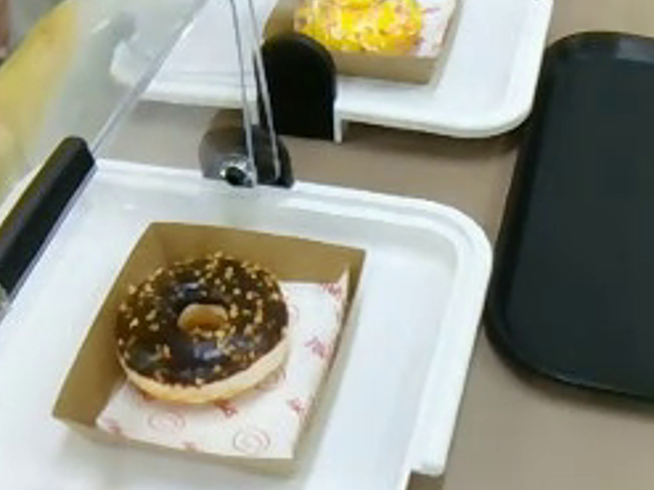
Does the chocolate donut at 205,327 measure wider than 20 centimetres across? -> no
